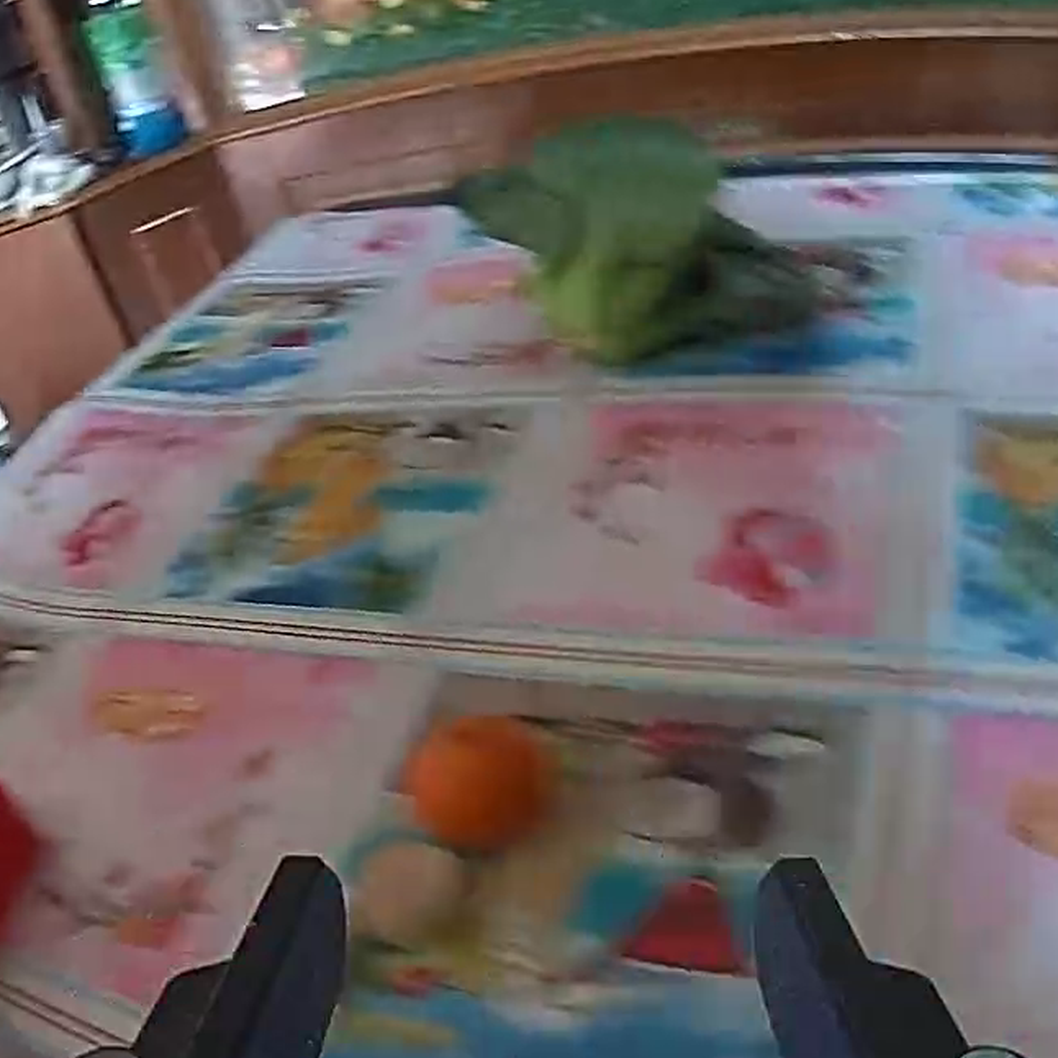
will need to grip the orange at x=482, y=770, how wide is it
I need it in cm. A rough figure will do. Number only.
4
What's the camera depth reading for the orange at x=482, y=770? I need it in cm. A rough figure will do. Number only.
23
